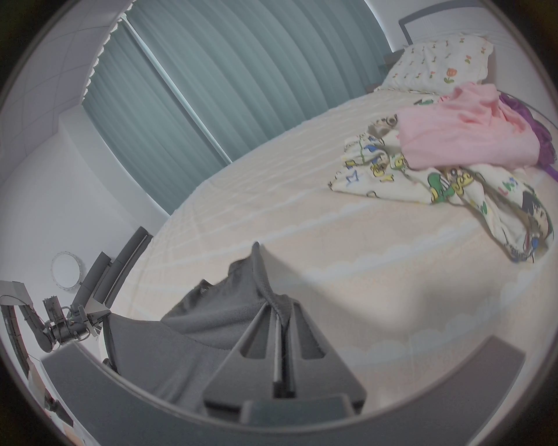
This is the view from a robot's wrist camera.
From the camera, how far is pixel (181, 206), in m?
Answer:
Close to 1.067m.
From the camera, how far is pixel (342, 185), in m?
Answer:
Close to 0.198m.
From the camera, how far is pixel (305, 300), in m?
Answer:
Close to 0.134m.
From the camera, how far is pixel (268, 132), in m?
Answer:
Close to 1.237m.
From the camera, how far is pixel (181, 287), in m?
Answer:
Close to 0.262m.
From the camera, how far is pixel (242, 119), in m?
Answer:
Close to 1.170m.
